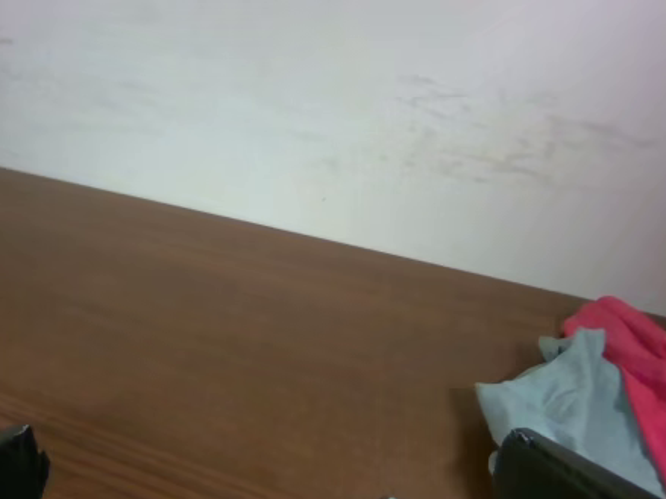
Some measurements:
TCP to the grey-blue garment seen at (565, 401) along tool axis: 8.4 inches
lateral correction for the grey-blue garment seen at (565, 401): Right
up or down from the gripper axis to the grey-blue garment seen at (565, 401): Down
